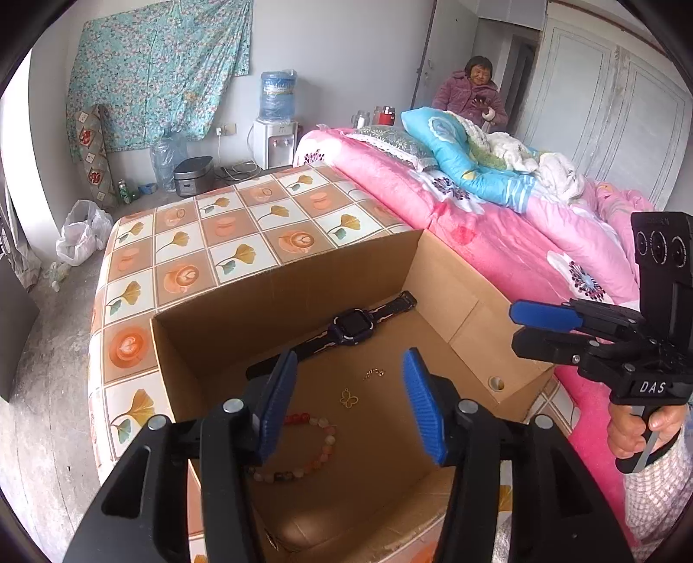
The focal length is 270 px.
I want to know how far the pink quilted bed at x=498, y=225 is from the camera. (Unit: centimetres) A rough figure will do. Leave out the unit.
54

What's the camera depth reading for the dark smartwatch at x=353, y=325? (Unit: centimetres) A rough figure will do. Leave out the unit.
32

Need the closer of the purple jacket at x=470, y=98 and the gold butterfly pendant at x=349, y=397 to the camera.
gold butterfly pendant

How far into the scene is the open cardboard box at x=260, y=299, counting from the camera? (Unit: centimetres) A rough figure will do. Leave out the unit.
24

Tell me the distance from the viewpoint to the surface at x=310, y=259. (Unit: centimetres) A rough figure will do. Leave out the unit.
24

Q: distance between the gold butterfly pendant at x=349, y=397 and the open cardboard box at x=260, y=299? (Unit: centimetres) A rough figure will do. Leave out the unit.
14

